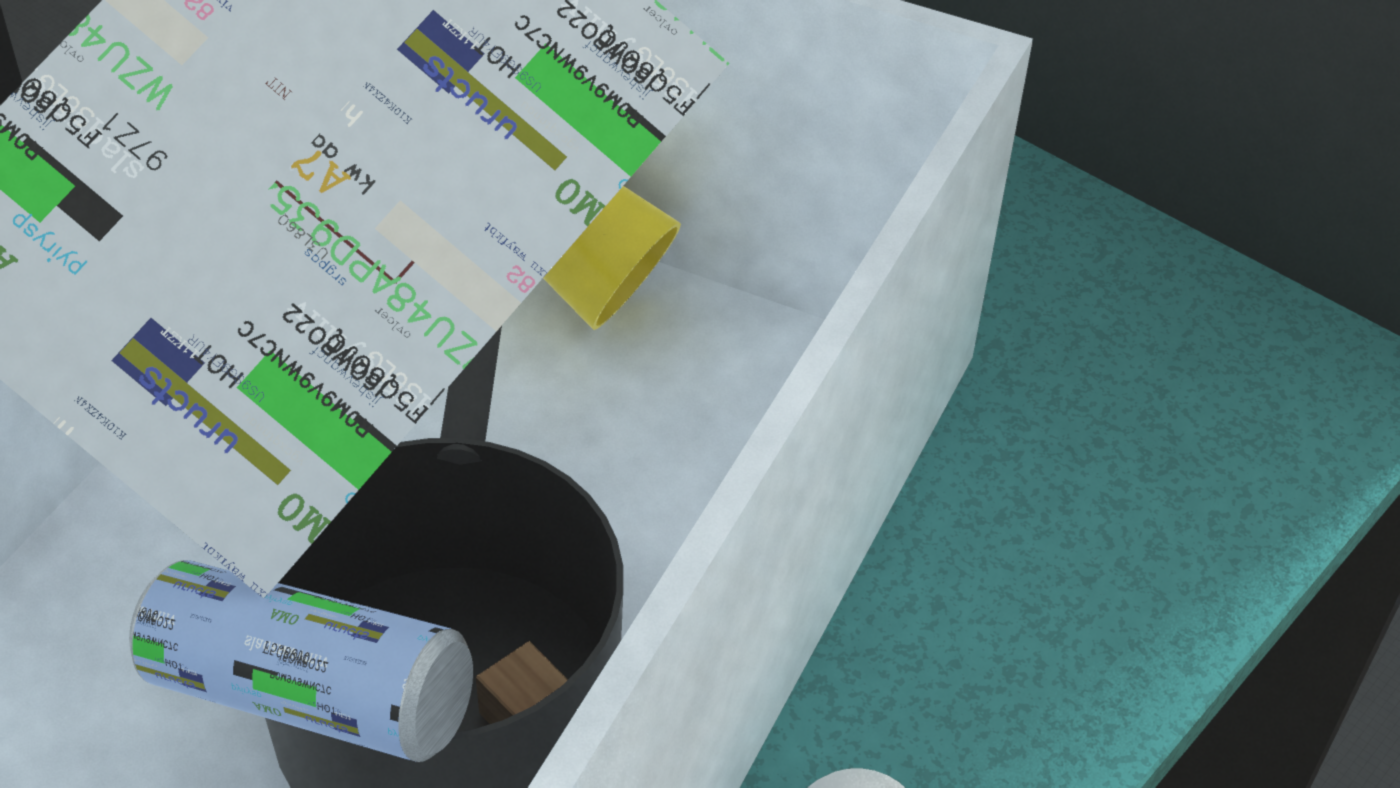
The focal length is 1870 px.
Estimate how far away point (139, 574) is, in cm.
94.1
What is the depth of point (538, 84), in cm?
78.8
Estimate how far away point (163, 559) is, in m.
0.95
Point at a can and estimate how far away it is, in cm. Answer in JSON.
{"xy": [303, 659], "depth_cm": 72.6}
